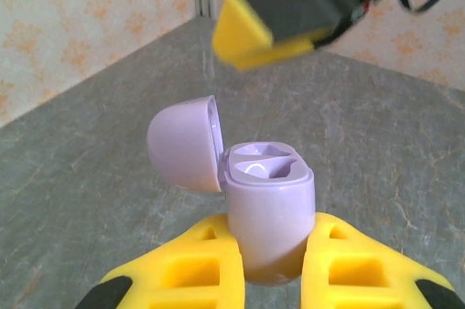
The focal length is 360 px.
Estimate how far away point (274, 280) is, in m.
0.077
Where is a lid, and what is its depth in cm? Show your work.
Location: (185, 138)
Endpoints: (185, 101), (185, 187)
Span in pixels = 187 - 101 = 86 px
Real span ≈ 2.0 cm
Depth = focal length * real span / span in pixels = 360 * 2.0 / 86 = 8.4 cm
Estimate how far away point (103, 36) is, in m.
0.671
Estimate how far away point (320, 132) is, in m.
0.540
